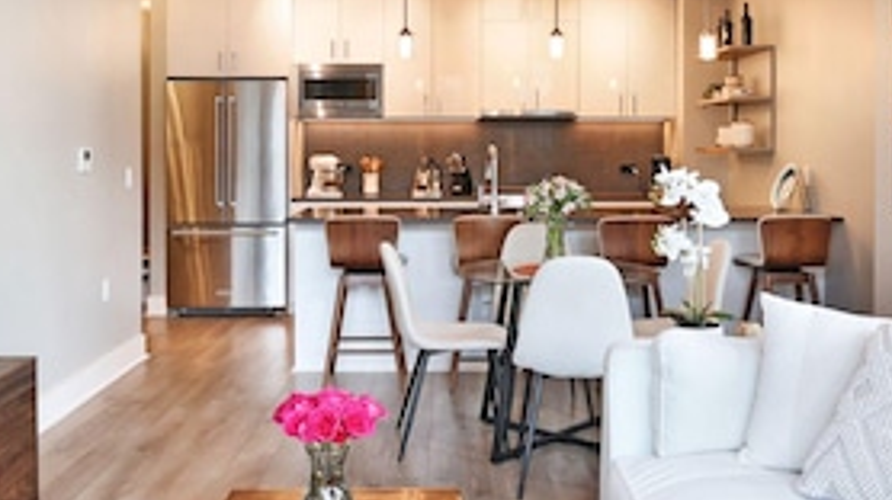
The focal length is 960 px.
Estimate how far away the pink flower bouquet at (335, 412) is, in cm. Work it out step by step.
Edges: (271, 417), (385, 415)
Actual size ≈ 23.4 cm
Size in pixels = √((385 - 271)² + (417 - 415)²) = 114 px
Depth = focal length · actual size / size in pixels = 960 · 23.4 / 114 = 197.1 cm
